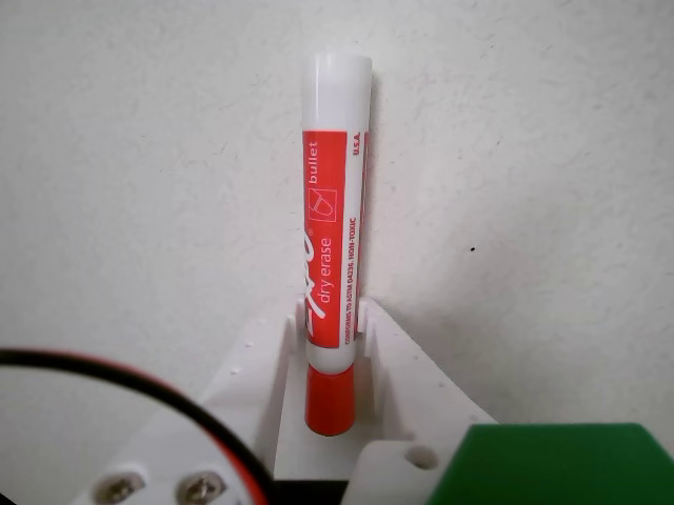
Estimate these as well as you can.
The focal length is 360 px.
farther of the red marker at pixel <335, 189> and the spot at pixel <18, 482>: the spot at pixel <18, 482>
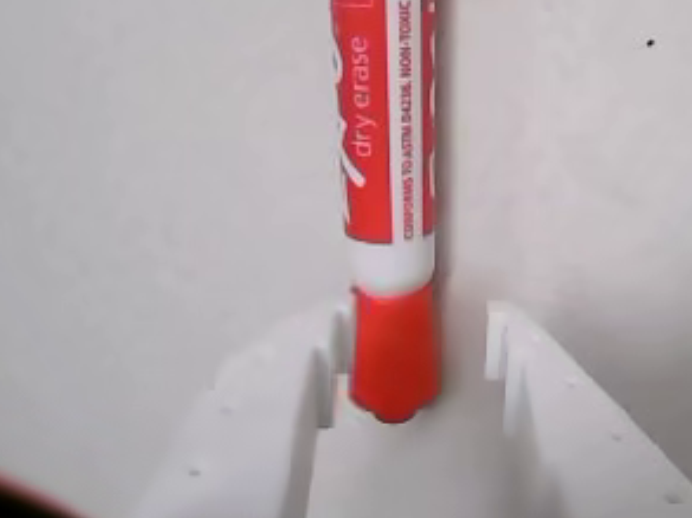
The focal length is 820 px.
farther of the short red-capped dry-erase marker at pixel <388, 74> and the spot at pixel <265, 13>: the spot at pixel <265, 13>
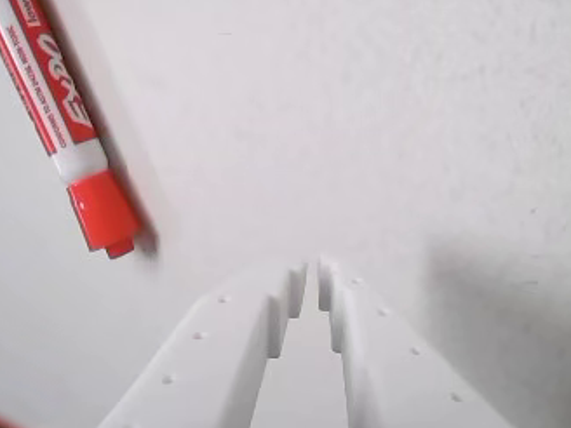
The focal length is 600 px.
farther of the spot at pixel <540, 126> and the red marker at pixel <44, 75>: the red marker at pixel <44, 75>
